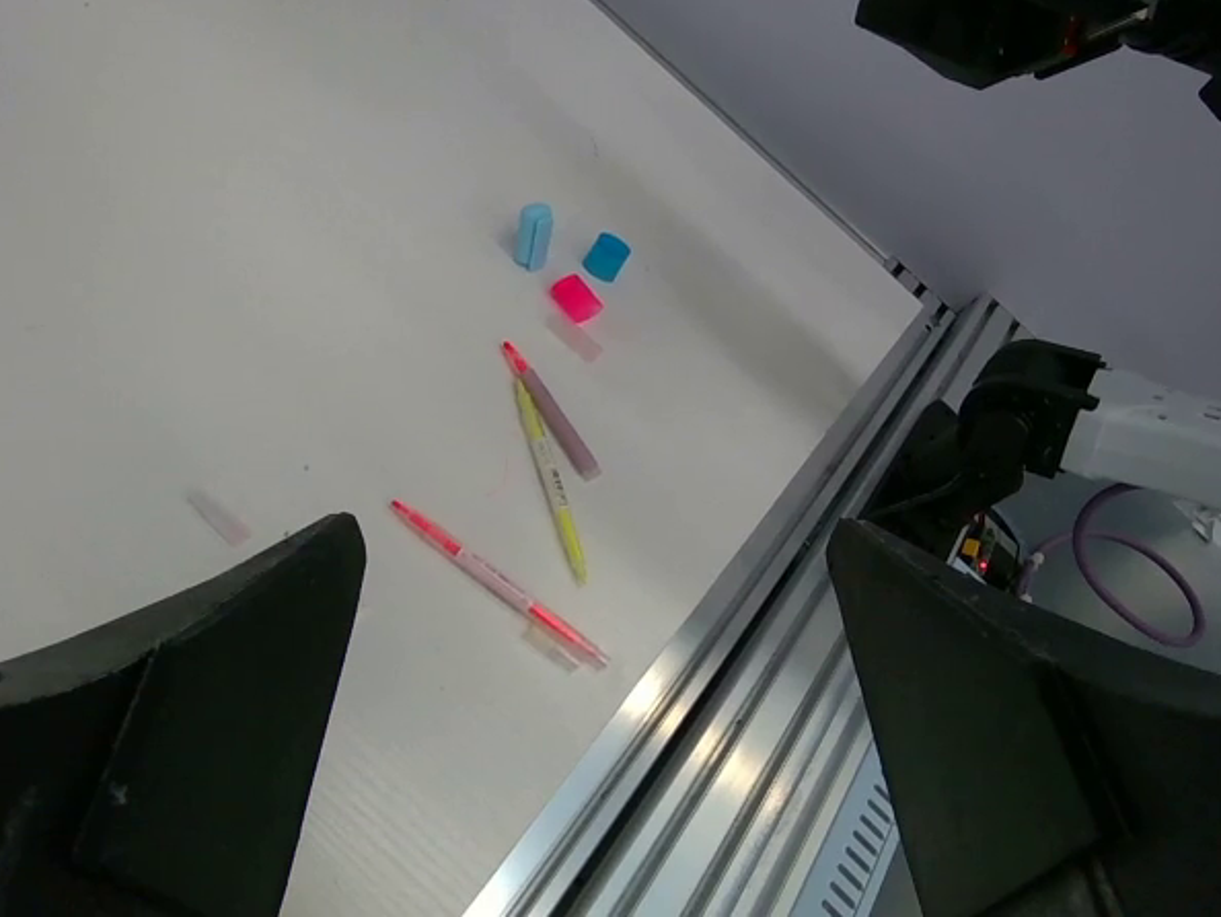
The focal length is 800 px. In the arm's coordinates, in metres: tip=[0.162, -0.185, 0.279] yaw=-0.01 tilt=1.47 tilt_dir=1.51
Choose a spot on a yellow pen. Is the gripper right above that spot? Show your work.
Yellow pen: at (541, 453)
Going straight down, the gripper lands at: (354, 787)
Gap right in the image ≈ 0.076 m
Gap up in the image ≈ 0.195 m
Image right, in the arm's axes = (cos(yaw), sin(yaw)) = (cos(-0.01), sin(-0.01)) = (1.000, -0.010)
Image up, in the arm's axes = (-sin(yaw), cos(yaw)) = (0.010, 1.000)
Move = gap right × image right + gap up × image up = 0.076 × (1.000, -0.010) + 0.195 × (0.010, 1.000) = (0.078, 0.194) m
Target = tip + move = (0.162, -0.185) + (0.078, 0.194) = (0.240, 0.009) m
Length of the move = √(0.078² + 0.194²) = 0.209 m
Lined up (within 0.02 m)? 0.209 ≥ 0.02, so no
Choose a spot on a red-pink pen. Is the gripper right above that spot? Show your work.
Red-pink pen: at (488, 576)
Going straight down, the gripper lands at: (354, 787)
Gap right in the image ≈ 0.050 m
Gap up in the image ≈ 0.109 m
Image right, in the arm's axes = (cos(yaw), sin(yaw)) = (cos(-0.01), sin(-0.01)) = (1.000, -0.010)
Image up, in the arm's axes = (-sin(yaw), cos(yaw)) = (0.010, 1.000)
Move = gap right × image right + gap up × image up = 0.050 × (1.000, -0.010) + 0.109 × (0.010, 1.000) = (0.051, 0.108) m
Target = tip + move = (0.162, -0.185) + (0.051, 0.108) = (0.213, -0.077) m
Length of the move = √(0.051² + 0.108²) = 0.119 m
Lined up (within 0.02 m)? 0.119 ≥ 0.02, so no
